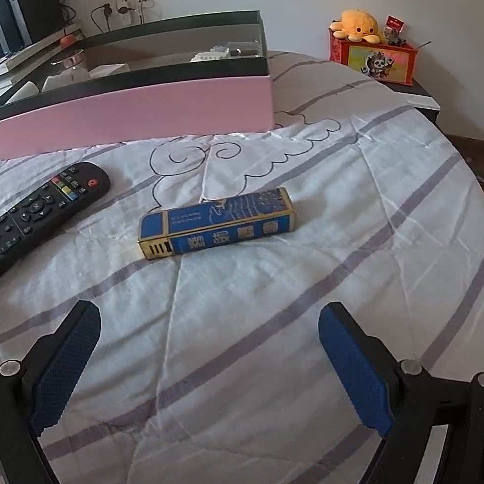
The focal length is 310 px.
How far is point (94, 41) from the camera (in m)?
0.38
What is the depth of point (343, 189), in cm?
16.4
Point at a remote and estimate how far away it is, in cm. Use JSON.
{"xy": [29, 222], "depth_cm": 17.2}
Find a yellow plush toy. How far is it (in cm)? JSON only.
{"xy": [358, 25], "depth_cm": 81.3}
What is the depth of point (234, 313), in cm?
12.5
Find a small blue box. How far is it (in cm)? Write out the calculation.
Position in the image: (219, 222)
Endpoints: (139, 238), (292, 208)
Apparent span = √((292 − 139)² + (238 − 208)²) = 156 px
Actual span ≈ 7.6 cm
Depth = focal length × actual span / apparent span = 310 × 7.6 / 156 = 15.1 cm
